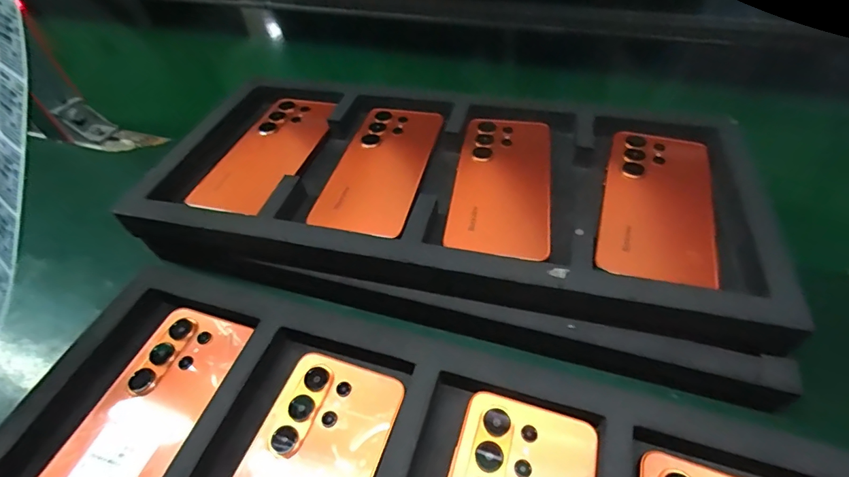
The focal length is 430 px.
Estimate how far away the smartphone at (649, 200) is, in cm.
33.7
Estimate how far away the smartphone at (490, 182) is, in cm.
36.3
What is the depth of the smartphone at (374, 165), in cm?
38.2
